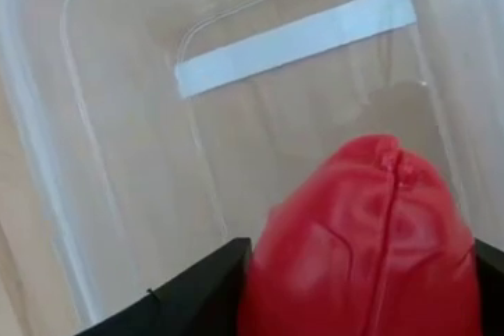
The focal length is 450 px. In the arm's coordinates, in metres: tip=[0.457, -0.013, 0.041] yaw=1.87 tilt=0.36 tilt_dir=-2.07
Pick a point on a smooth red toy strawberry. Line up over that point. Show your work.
Smooth red toy strawberry: at (362, 280)
Going straight down, the gripper lands at: (350, 254)
Offset right in the picture: about 0.008 m
Offset up in the picture: about 0.005 m (as if seen from straight overhead; perspective puts the point's pixel below the landing spot)
Picture right, in the arm's axes = (cos(yaw), sin(yaw)) = (cos(1.87), sin(1.87)) = (-0.295, 0.956)
Picture up, in the arm's axes = (-sin(yaw), cos(yaw)) = (-0.956, -0.295)
Move = offset right * picture right + offset up * picture up = 0.008 * (-0.295, 0.956) + 0.005 * (-0.956, -0.295) = (-0.007, 0.006) m
Goal = tip + move = (0.457, -0.013) + (-0.007, 0.006) = (0.450, -0.007) m
Length of the move = sqrt((-0.007)^2 + 0.006^2) = 0.009 m
Already lined up (within 0.02 m)? 0.009 < 0.02, so yes
